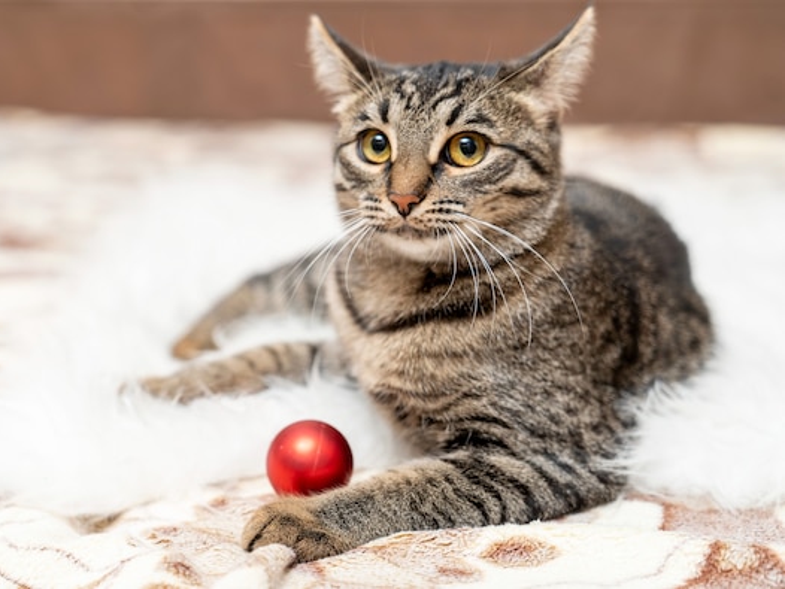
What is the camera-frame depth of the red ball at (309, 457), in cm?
81.3
